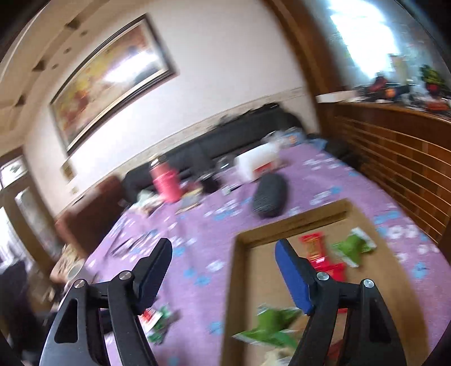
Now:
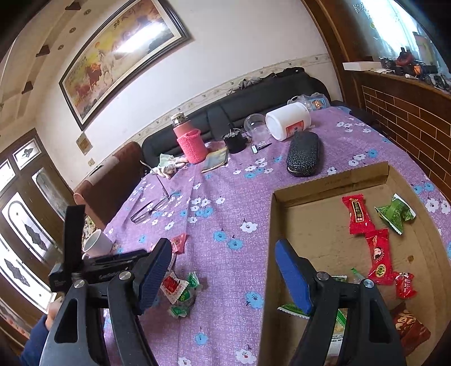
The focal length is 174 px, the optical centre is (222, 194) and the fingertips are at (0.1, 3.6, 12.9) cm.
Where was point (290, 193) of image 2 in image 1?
[252, 235]
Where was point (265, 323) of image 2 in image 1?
[226, 348]
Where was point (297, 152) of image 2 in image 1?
[261, 195]
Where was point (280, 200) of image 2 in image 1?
[243, 241]
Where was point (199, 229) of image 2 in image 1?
[173, 266]
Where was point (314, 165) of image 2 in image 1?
[278, 206]
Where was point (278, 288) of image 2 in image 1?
[238, 317]
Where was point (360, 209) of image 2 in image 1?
[317, 247]
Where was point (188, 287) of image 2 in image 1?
[161, 318]
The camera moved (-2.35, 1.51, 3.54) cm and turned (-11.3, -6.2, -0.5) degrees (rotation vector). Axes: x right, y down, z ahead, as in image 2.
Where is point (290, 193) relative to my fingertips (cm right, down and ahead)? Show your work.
In image 1: (252, 235)
Lens distortion: too large to triangulate
Estimated depth ≈ 24.5 cm
Right of the camera ≈ 10.0 cm
Down from the camera ≈ -0.2 cm
Offset = (right, down, depth) - fingertips = (10.0, -0.2, 24.5) - (0.1, 3.6, 12.9) = (9.9, -3.8, 11.6) cm
Between the fingers? no
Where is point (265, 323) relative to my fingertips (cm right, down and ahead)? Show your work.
In image 1: (226, 348)
Lens distortion: too large to triangulate
Estimated depth ≈ 12.0 cm
Right of the camera ≈ 3.8 cm
Down from the camera ≈ 11.6 cm
Offset = (right, down, depth) - fingertips = (3.8, 11.6, 12.0) - (0.1, 3.6, 12.9) = (3.7, 8.0, -0.9) cm
Between the fingers? no
